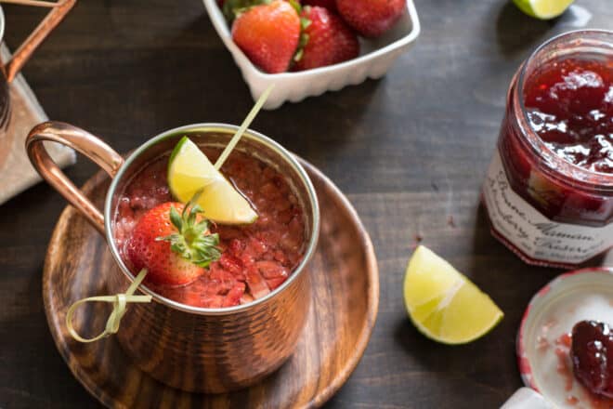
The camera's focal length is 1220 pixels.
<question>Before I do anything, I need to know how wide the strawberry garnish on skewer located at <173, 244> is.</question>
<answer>3.2 centimetres</answer>
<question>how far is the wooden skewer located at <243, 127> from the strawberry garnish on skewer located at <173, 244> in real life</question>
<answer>6.1 centimetres</answer>
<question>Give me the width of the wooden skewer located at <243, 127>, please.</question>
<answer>0.3 centimetres</answer>
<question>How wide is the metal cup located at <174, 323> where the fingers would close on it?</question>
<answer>10.1 centimetres</answer>
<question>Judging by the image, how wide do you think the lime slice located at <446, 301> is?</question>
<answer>3.4 centimetres</answer>
